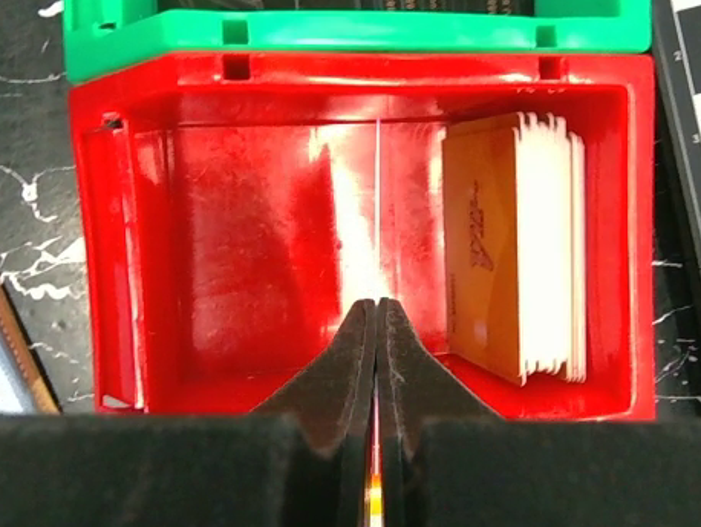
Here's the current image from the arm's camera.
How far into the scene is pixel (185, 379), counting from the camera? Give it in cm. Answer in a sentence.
In this image, the depth of pixel (185, 379) is roughly 23.5 centimeters.

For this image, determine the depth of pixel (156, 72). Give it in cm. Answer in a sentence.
Measured from the camera, pixel (156, 72) is 16.2 centimeters away.

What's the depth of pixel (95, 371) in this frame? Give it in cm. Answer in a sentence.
From where the picture was taken, pixel (95, 371) is about 20.6 centimeters away.

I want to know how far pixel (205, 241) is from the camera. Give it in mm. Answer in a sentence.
From the lens, pixel (205, 241) is about 236 millimeters away.

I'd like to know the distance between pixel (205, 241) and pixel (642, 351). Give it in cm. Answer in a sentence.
The 3D distance between pixel (205, 241) and pixel (642, 351) comes to 16.1 centimeters.

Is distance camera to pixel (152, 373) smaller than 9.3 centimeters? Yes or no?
No

